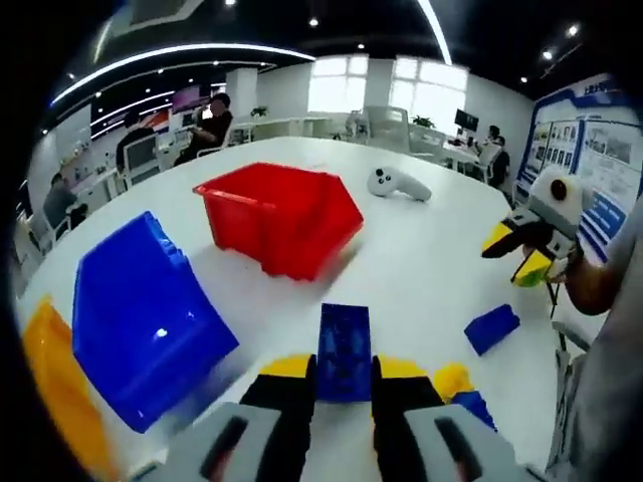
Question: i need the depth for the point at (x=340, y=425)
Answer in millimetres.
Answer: 111 millimeters

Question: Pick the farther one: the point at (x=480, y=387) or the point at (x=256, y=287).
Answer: the point at (x=256, y=287)

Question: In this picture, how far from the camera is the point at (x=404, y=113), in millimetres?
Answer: 1134 millimeters

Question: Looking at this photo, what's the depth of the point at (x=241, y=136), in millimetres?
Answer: 3369 millimeters

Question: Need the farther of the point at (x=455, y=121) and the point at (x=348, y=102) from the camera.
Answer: the point at (x=348, y=102)

